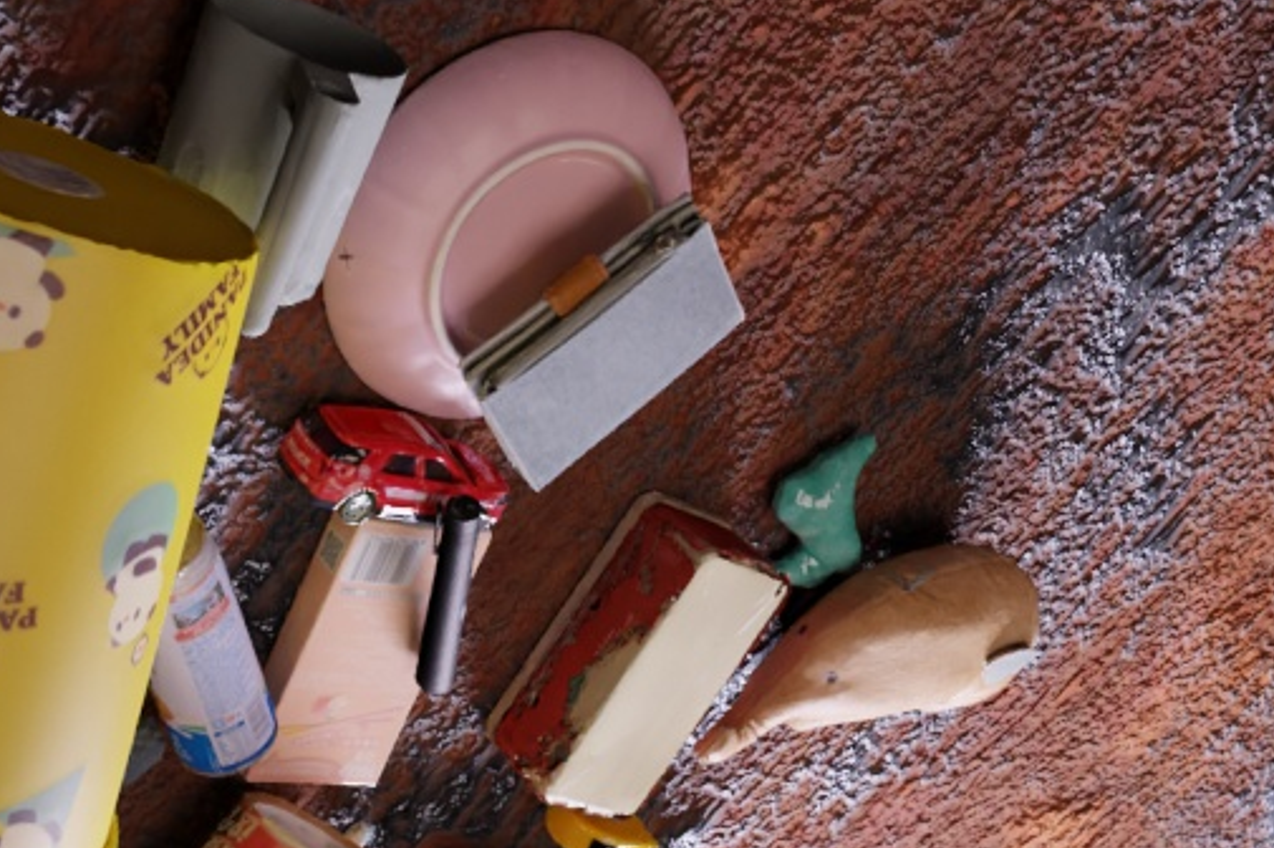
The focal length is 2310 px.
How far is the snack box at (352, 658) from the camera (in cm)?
116.1
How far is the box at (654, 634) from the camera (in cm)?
123.9
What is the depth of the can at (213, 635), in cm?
108.7
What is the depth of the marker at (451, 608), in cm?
111.6
